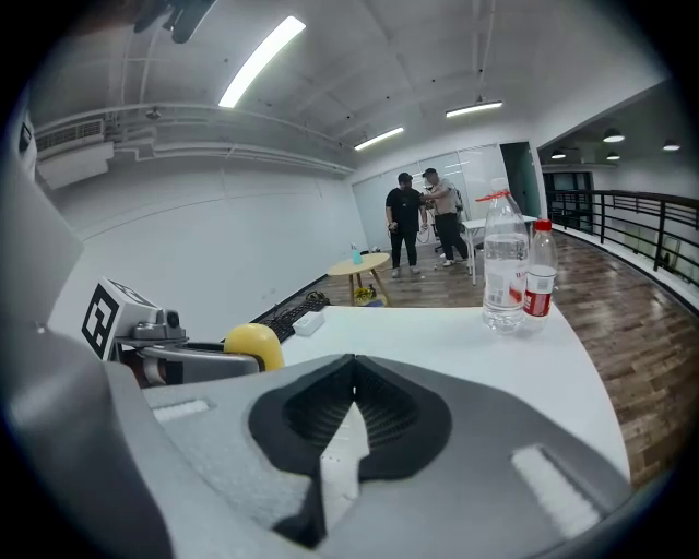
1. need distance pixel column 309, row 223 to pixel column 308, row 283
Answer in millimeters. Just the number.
1365
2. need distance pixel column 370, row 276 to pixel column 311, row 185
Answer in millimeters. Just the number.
2696
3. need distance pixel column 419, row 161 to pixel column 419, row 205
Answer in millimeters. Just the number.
2509
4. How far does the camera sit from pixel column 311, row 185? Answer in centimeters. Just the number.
367.7
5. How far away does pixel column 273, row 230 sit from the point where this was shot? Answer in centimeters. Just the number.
284.3
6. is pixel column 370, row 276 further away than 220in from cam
no
